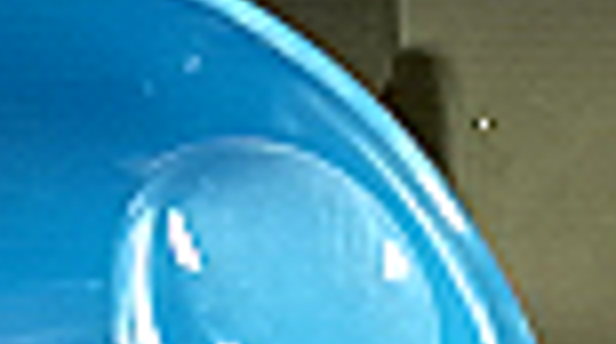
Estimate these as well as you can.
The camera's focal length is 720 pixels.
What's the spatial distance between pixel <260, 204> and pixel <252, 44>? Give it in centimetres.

around 5.5 cm

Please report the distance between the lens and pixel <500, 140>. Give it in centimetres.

around 41.3 cm

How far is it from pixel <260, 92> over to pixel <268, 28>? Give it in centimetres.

around 3.0 cm

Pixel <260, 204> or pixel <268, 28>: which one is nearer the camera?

pixel <268, 28>

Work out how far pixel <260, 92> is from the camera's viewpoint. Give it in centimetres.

around 14.9 cm

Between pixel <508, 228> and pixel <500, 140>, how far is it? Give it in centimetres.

around 5.2 cm

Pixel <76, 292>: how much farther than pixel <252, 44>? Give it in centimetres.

around 6.6 cm

